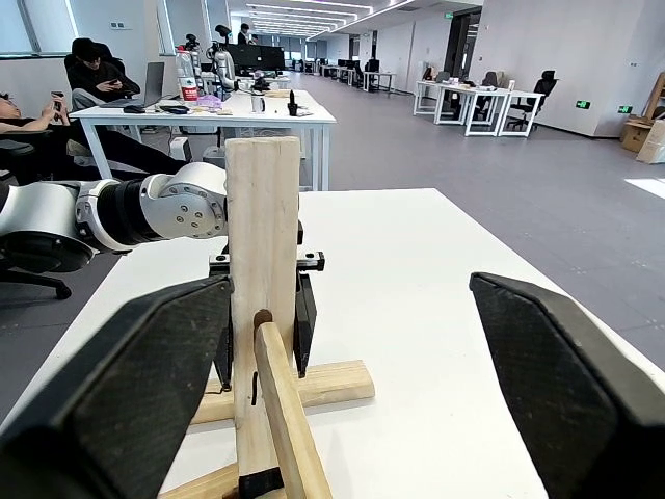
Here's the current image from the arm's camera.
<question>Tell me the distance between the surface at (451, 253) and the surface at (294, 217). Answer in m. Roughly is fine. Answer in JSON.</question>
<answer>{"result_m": 0.46}</answer>
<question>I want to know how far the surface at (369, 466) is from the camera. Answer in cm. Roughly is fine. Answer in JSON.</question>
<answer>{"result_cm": 27}</answer>
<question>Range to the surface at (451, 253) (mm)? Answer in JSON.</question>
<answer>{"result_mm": 581}</answer>
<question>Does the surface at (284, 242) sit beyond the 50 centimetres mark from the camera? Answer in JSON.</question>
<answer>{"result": false}</answer>
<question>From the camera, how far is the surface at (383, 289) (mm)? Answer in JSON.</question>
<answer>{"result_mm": 488}</answer>
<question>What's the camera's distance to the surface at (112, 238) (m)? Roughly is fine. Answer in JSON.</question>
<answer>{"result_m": 0.28}</answer>
